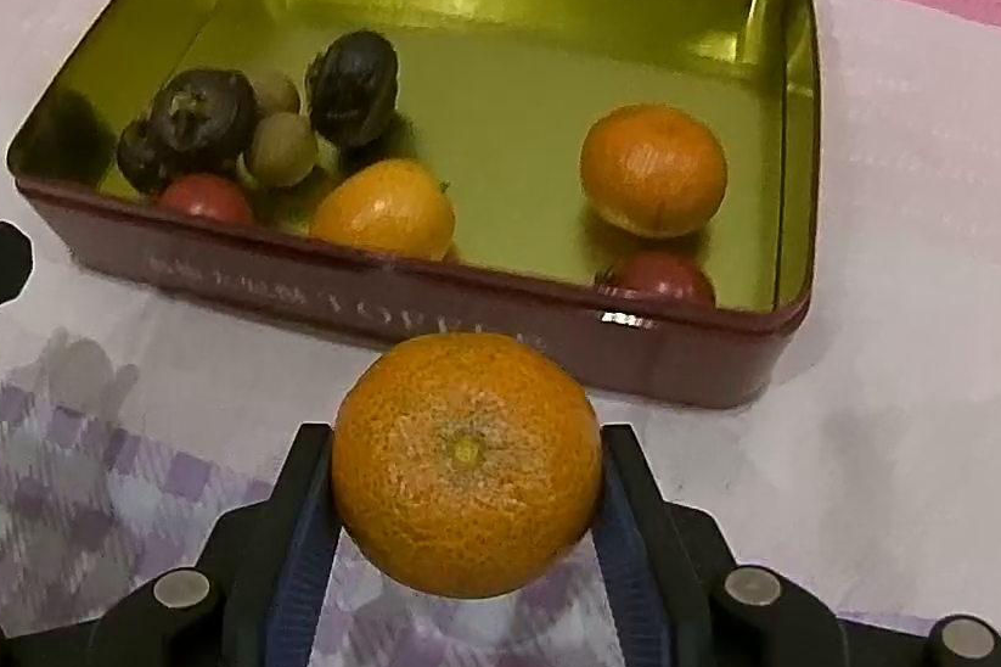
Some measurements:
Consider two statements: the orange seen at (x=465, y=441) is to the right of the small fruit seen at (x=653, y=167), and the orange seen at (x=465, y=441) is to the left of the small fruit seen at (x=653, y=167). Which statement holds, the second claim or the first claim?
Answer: The second claim.
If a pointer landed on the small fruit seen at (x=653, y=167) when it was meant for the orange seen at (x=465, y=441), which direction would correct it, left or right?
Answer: Left.
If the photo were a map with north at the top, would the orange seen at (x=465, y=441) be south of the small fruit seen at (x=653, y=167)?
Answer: Yes.
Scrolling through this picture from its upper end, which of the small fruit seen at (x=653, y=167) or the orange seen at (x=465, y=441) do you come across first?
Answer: The small fruit.
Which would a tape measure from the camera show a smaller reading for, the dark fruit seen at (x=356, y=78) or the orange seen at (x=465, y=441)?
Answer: The orange.
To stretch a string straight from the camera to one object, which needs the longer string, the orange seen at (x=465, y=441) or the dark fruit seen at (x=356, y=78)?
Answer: The dark fruit.
